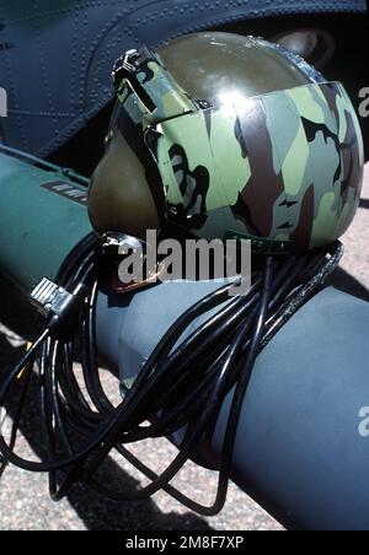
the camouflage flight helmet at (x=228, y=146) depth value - 40.2 inches.
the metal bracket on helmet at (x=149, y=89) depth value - 41.0 inches.
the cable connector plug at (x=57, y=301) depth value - 43.0 inches.
